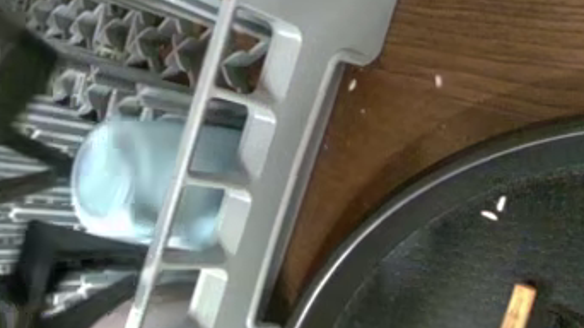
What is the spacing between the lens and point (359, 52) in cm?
28.5

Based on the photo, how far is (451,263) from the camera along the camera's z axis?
25.8cm

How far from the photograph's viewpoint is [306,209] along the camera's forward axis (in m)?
0.32

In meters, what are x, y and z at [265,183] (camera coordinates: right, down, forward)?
(-0.013, 0.009, 0.272)

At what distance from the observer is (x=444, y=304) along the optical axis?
25.8cm

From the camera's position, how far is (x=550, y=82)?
0.790ft

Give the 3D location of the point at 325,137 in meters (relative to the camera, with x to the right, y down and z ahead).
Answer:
(0.018, -0.015, 0.314)

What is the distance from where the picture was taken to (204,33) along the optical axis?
1.226 feet

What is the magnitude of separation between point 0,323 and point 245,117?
185 millimetres

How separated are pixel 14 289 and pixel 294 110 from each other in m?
0.14

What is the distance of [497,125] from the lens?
0.25 meters

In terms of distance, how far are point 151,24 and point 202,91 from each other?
0.22 m

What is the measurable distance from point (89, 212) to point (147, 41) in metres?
0.18

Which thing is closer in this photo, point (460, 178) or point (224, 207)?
point (460, 178)

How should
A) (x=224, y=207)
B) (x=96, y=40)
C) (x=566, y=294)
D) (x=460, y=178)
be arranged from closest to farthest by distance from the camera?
1. (x=566, y=294)
2. (x=460, y=178)
3. (x=224, y=207)
4. (x=96, y=40)

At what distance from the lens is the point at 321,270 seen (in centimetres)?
28.5

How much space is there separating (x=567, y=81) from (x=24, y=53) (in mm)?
219

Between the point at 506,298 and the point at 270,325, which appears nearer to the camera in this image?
the point at 506,298

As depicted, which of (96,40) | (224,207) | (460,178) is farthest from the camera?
(96,40)

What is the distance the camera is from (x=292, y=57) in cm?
25.9

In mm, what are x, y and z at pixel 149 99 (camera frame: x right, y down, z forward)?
(-75, -34, 285)
